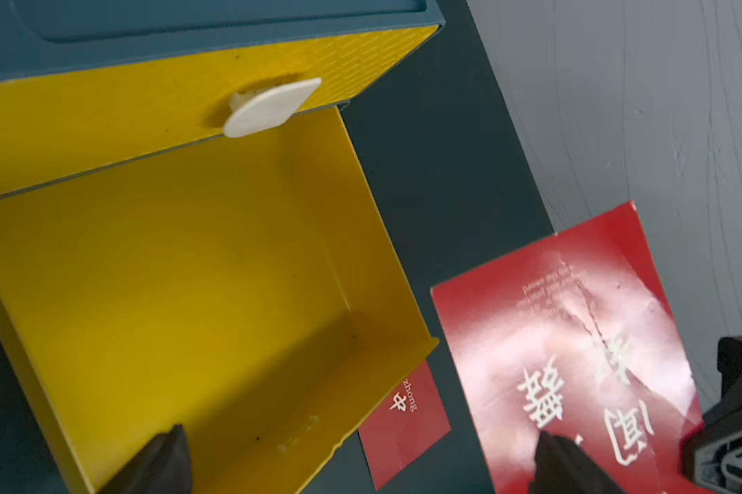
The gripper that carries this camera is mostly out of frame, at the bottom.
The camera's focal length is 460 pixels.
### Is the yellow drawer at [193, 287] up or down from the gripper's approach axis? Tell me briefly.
Move down.

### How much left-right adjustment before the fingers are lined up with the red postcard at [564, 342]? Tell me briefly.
Should be 3.6 inches right.

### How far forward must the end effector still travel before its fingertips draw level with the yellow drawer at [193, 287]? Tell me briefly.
About 5.7 inches along the axis.

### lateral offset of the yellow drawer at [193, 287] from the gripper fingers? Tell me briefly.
Just about 3.7 inches left.

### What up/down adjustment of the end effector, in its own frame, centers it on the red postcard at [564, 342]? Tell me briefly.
You'd move 2.4 inches down.

